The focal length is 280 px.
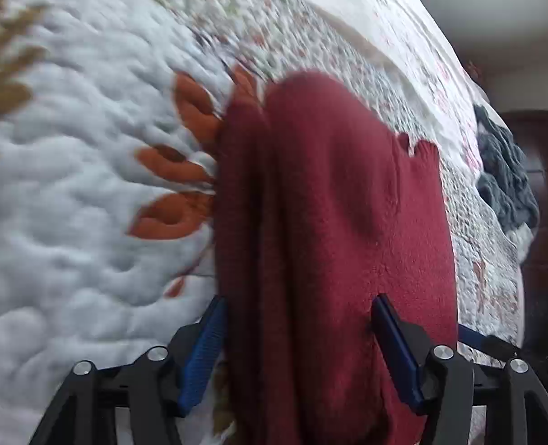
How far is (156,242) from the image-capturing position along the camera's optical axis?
0.106m

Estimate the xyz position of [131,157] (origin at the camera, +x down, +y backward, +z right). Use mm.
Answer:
(-27, -102, -60)

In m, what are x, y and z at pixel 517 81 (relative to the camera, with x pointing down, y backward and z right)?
(-1.058, -1.217, 1.728)

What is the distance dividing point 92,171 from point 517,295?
1.242 m

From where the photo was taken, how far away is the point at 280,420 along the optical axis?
91 millimetres

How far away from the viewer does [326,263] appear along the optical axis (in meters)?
0.106

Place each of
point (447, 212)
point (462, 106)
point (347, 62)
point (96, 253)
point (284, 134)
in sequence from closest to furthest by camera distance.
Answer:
point (96, 253), point (284, 134), point (347, 62), point (447, 212), point (462, 106)

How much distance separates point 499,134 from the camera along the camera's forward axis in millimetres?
803

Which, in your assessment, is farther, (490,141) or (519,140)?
(519,140)

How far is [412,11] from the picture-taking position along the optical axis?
61.5 centimetres

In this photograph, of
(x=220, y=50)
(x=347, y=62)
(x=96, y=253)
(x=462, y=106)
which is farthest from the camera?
(x=462, y=106)

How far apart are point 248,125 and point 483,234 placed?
2.362ft

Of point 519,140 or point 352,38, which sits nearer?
point 352,38

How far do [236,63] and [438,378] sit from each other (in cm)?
19.4

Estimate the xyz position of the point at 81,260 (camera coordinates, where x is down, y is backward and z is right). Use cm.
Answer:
(1.3, -8.2, -7.0)

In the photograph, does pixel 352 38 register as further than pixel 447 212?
No

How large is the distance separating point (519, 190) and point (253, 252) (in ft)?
4.102

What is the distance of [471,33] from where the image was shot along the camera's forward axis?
1.113 meters

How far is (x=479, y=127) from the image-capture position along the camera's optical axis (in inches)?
33.12

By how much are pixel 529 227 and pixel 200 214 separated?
1459 millimetres

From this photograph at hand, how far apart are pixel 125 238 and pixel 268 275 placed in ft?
0.195

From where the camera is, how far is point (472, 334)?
23.1 cm

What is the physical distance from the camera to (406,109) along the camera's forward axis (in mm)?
356
